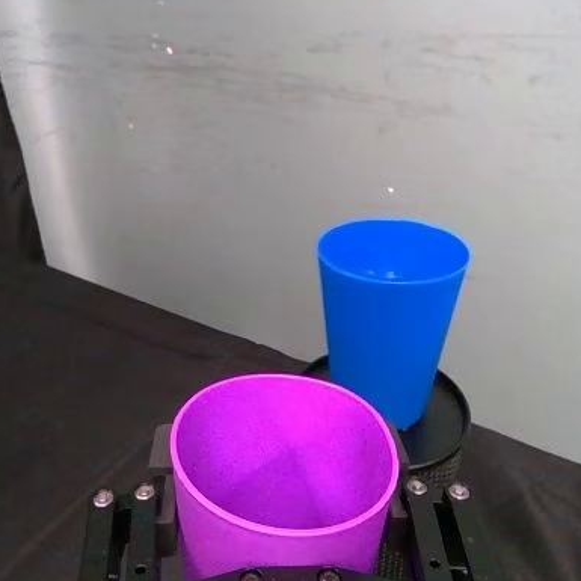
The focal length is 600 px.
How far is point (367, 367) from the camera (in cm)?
25.2
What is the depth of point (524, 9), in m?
0.550
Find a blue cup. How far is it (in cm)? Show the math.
Position in the image: (390, 305)
Edges: (322, 299), (446, 336)
Size in pixels = √((446 − 322)² + (336 − 299)²) = 129 px
True size ≈ 5.3 cm
Distance from the camera = focal length × true size ÷ size in pixels = 600 × 5.3 ÷ 129 = 24.7 cm
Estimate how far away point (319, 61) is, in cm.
68.3
